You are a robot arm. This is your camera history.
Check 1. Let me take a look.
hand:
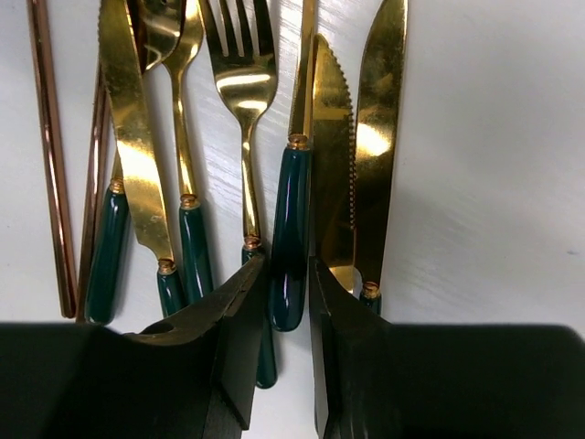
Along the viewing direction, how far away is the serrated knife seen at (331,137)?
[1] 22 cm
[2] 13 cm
[2] 13 cm
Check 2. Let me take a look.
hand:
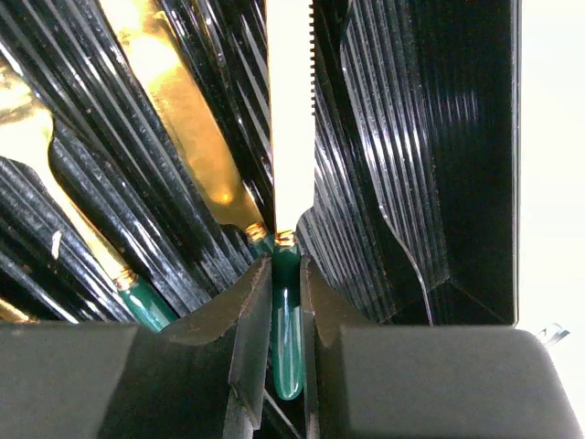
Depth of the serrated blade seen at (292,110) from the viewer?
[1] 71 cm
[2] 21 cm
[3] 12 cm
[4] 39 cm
[3] 12 cm
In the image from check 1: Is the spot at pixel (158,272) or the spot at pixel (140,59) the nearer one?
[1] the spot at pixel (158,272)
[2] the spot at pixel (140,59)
[2] the spot at pixel (140,59)
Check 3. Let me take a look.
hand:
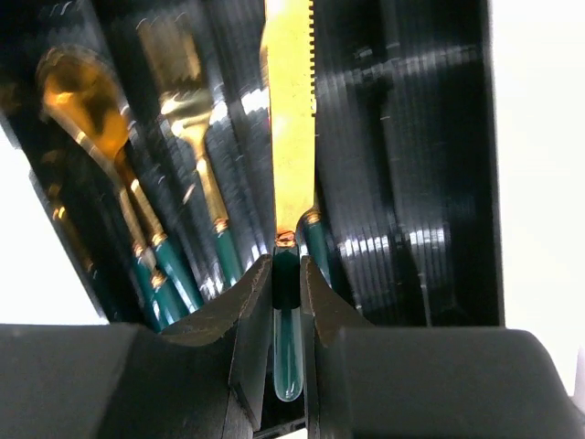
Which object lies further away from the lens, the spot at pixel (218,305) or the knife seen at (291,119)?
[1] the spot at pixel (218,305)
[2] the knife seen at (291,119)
[2] the knife seen at (291,119)
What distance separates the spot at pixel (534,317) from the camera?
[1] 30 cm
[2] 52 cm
[1] 30 cm
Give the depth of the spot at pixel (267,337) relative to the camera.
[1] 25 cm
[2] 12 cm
[2] 12 cm
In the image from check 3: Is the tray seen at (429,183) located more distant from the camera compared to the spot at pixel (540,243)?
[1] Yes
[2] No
[2] No
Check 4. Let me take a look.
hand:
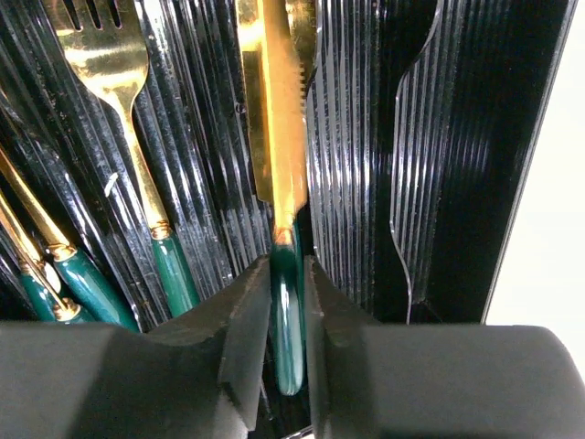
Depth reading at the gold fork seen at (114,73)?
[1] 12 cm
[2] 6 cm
[1] 12 cm
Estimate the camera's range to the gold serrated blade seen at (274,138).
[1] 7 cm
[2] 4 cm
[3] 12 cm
[3] 12 cm
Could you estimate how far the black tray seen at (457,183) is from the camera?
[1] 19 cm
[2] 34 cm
[1] 19 cm
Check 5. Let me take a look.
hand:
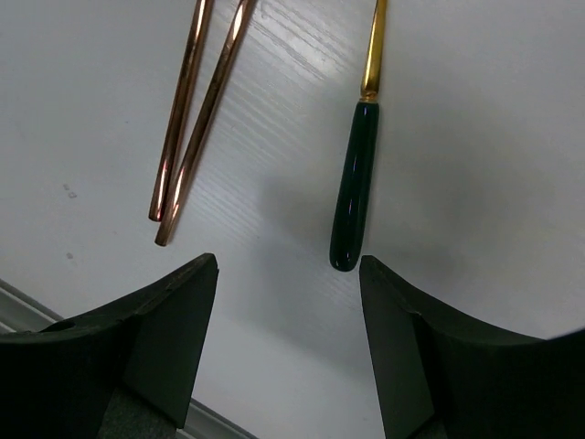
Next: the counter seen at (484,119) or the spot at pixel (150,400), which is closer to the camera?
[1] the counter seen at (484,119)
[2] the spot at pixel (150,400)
[2] the spot at pixel (150,400)
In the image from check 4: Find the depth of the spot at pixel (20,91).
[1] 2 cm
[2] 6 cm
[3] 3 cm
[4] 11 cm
[4] 11 cm
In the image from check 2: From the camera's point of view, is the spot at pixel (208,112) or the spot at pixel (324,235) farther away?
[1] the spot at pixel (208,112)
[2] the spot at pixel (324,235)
[2] the spot at pixel (324,235)
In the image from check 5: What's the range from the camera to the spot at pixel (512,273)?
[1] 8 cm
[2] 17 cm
[2] 17 cm
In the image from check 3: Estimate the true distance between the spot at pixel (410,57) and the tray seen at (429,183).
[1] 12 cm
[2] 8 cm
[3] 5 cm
[2] 8 cm
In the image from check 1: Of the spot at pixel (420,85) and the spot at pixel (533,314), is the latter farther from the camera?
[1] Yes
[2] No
[1] Yes
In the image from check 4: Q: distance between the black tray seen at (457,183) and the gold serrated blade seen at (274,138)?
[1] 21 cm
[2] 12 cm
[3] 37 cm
[2] 12 cm
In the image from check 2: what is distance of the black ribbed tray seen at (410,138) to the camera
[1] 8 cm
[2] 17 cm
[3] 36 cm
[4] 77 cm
[2] 17 cm
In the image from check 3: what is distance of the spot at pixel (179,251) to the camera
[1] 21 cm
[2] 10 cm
[1] 21 cm
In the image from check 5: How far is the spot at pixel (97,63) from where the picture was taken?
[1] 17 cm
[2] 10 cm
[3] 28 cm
[1] 17 cm
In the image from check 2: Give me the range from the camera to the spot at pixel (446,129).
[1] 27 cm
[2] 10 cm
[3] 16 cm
[3] 16 cm
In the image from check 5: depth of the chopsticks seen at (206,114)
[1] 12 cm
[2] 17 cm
[2] 17 cm
